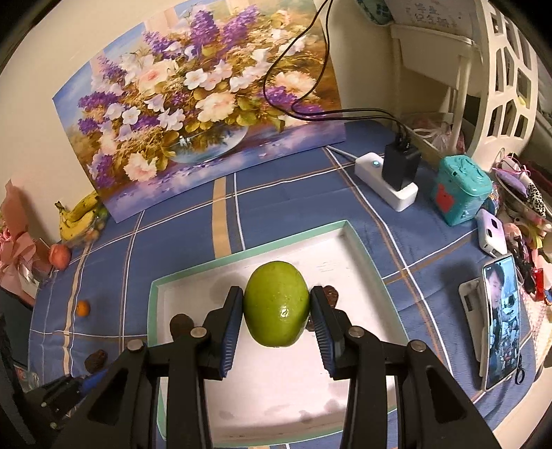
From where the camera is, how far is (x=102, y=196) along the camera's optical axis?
0.390m

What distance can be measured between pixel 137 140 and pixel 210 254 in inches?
11.33

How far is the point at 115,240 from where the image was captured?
0.396 meters

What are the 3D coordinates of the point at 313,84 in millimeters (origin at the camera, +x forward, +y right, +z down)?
(345, 71, -271)

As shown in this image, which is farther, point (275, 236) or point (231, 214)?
point (231, 214)

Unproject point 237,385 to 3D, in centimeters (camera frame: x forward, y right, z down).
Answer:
(18.9, -4.3, 18.0)

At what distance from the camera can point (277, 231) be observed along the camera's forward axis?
310 mm

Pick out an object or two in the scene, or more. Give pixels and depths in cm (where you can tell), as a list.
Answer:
- teal box (462,189)
- phone (500,321)
- power strip (386,181): 29.3 cm
- flower painting (192,105): 33.4 cm
- white shelf (509,77)
- green fruit (276,308): 10.0 cm

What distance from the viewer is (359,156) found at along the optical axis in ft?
1.277

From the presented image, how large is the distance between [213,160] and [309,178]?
0.195 metres

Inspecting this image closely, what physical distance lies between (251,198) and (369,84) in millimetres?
411

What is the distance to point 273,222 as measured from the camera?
322mm

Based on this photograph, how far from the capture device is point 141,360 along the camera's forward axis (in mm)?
53

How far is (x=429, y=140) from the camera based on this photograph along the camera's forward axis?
1.217ft

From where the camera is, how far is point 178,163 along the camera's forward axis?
39.6 centimetres

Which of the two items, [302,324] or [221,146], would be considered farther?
[221,146]

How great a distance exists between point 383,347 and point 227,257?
234 millimetres

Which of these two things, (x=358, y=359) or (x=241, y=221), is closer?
(x=358, y=359)
